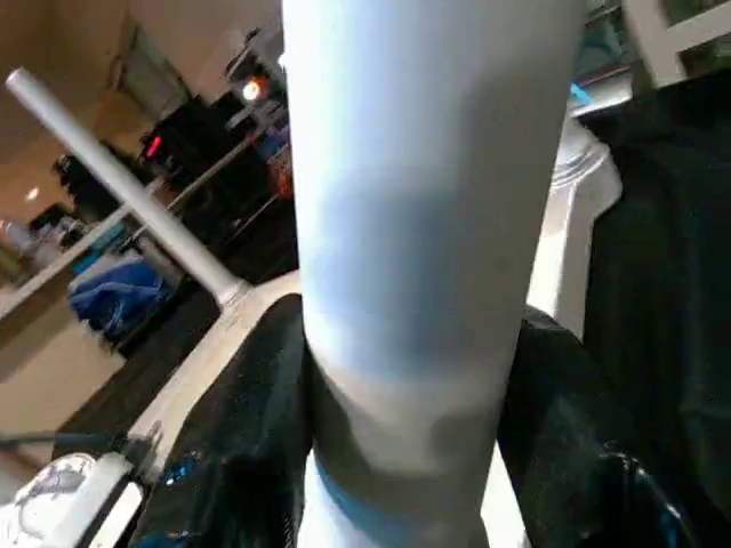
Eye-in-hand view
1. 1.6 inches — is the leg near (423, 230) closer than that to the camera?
no
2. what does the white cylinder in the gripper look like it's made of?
It looks like smooth plastic, though painted metal is possible.
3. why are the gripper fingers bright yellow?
They aren't yellow, the gripper fingers are shiny black.
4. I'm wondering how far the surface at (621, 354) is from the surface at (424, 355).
8.3 inches
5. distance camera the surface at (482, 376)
2.6 inches
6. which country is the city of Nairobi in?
Kenya
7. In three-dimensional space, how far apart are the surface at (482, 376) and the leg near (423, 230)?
1.0 inches
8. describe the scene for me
Two shiny black gripper fingers hold a white cylinder close to the camera, above a white frame with a thin white pole sticking up on the left. The room behind is tilted and blurry, with a cluttered bench, some dark equipment with small lights, and a crumpled blue item. Dark material covers much of the right side.
